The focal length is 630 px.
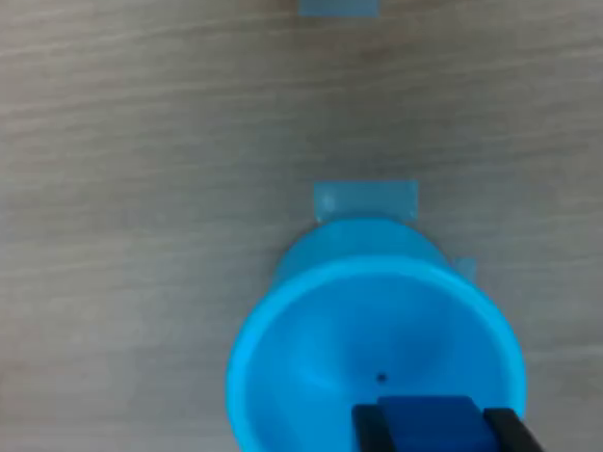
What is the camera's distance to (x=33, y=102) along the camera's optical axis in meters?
0.263

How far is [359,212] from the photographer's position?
27.1cm

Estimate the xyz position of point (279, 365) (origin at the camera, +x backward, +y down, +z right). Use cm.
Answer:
(-26.9, 5.9, -0.9)

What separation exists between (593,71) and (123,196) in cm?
19.8

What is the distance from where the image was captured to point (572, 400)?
0.293 m

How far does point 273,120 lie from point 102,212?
8.5cm

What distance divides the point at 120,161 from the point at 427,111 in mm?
129

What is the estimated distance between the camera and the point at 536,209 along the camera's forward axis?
26.8cm

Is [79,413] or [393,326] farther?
[79,413]

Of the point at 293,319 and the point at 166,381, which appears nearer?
the point at 293,319

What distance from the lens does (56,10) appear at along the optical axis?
0.252m

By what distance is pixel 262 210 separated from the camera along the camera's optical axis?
10.74 inches

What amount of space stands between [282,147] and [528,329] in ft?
0.447

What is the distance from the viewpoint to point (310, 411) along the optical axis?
0.269m

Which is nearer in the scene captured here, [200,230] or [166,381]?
[200,230]

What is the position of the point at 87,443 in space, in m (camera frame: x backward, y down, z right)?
(-0.310, 0.105, -0.103)

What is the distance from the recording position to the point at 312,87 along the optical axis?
257 mm

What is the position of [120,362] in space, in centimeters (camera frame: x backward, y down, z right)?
(-29.7, 6.3, -8.4)

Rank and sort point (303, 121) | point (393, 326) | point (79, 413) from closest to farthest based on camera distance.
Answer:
1. point (303, 121)
2. point (393, 326)
3. point (79, 413)

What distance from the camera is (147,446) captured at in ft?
1.015

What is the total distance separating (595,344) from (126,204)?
0.707ft

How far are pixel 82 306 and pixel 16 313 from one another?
0.101 ft

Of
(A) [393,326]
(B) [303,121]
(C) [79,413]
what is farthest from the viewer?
(C) [79,413]
